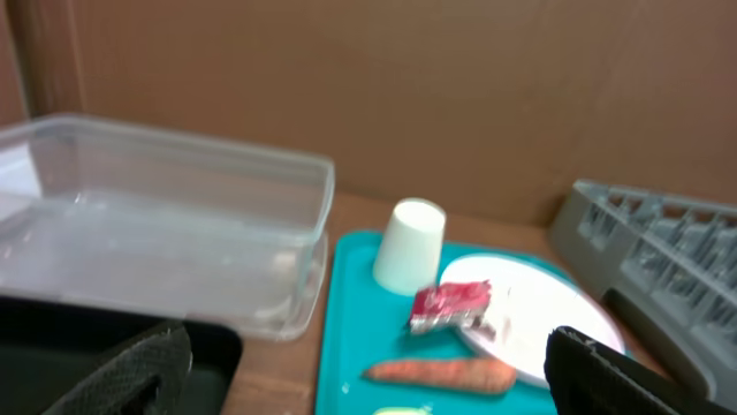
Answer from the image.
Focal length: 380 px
Comparing the white cup and the round pale plate at (546, 304), the object at the smaller distance from the gripper's fingertips is the white cup.
direction to move the round pale plate at (546, 304) to reach the teal plastic tray at (364, 338), left or right: left
The white cup is the target; the vertical direction the teal plastic tray at (364, 338) needs to travel in the image is up.
